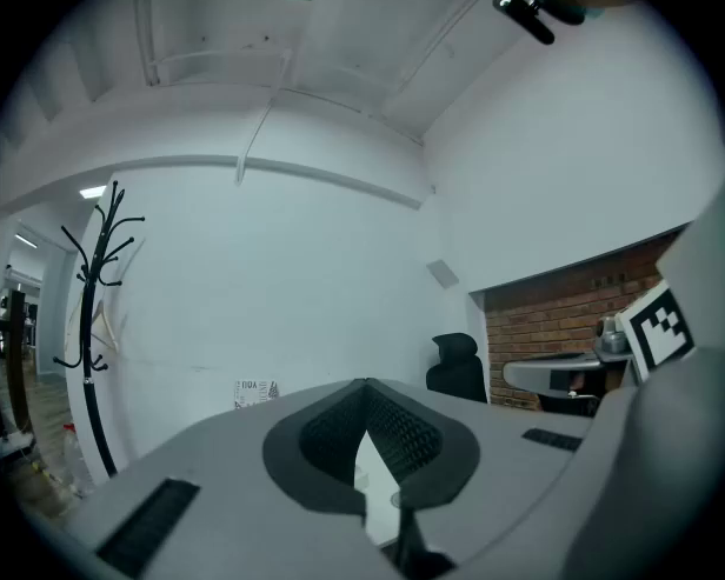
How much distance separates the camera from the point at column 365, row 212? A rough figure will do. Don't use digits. forty-four inches
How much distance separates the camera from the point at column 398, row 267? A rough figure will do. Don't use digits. forty-four inches
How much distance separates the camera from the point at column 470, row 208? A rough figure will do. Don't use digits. forty-three inches
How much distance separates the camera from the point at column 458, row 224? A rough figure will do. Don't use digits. forty-six inches
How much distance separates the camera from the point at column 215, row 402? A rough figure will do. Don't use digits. twenty-two inches
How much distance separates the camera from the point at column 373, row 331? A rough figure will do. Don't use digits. thirty-seven inches
